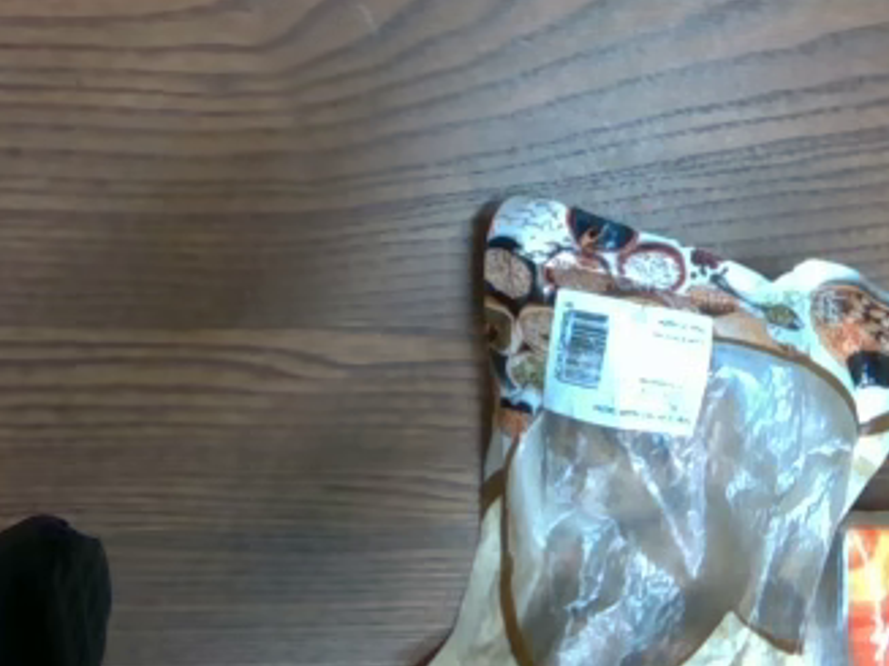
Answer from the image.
Input: Estimate the distance between the camera and the white barcode label at 629,352. Answer in millimetres. Answer in JSON.
Output: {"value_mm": 270}
Input: Measure the width of the white barcode label at 629,352 from the image. Answer in millimetres. Answer in JSON.
Output: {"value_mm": 48}
